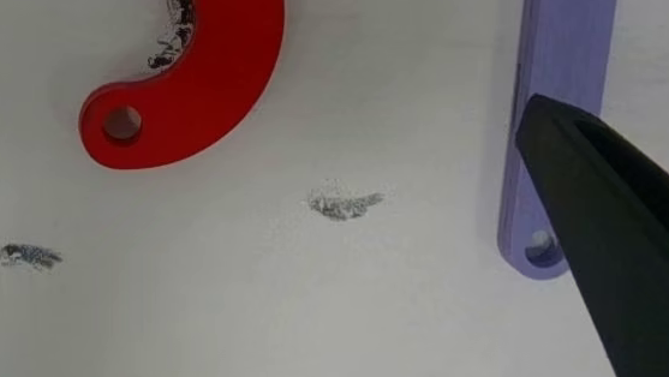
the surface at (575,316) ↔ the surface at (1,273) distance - 15.0 cm
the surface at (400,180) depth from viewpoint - 20.2 cm
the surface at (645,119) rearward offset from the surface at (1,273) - 2.8 cm
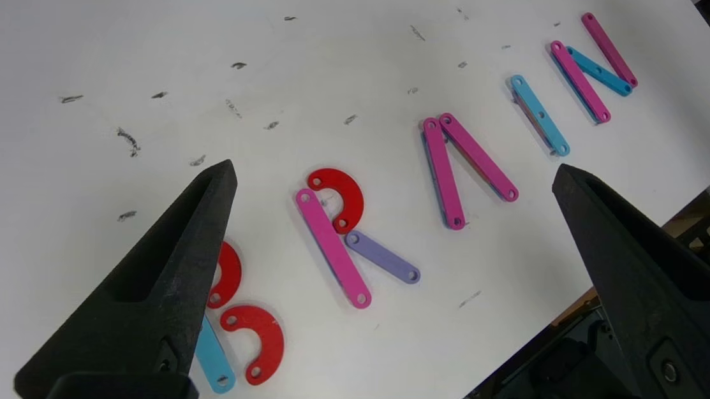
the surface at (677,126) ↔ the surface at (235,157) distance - 61.7 cm
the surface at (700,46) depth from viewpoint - 64.0 cm
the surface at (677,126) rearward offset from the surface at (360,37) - 9.6 cm
